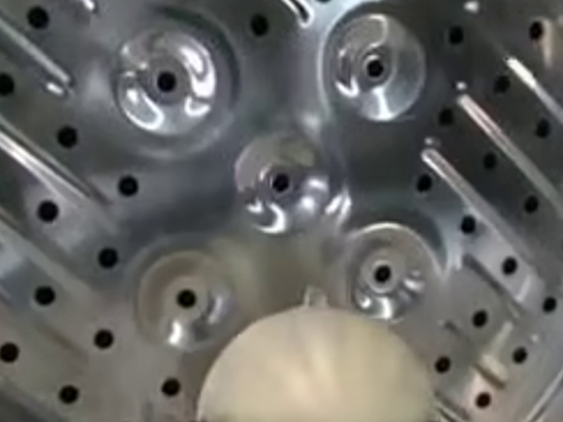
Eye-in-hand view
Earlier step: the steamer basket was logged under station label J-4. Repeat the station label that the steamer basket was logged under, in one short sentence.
The steamer basket was logged under station label J-4.
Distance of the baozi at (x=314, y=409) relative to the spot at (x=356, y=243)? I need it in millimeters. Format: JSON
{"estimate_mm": 75}
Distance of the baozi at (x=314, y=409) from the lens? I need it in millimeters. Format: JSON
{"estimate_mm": 223}
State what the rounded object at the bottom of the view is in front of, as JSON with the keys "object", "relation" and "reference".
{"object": "rounded object", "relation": "in front of", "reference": "perforated shiny surface"}
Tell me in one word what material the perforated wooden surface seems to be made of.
Metal
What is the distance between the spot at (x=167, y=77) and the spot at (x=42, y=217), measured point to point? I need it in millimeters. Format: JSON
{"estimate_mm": 61}
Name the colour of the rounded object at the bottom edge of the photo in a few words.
Pale cream
